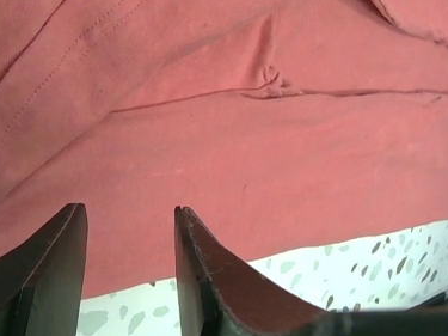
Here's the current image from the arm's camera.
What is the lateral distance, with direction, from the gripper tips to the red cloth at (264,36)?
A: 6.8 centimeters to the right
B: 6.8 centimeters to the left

A

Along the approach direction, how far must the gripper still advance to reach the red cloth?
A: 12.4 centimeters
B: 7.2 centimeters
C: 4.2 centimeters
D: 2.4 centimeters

A

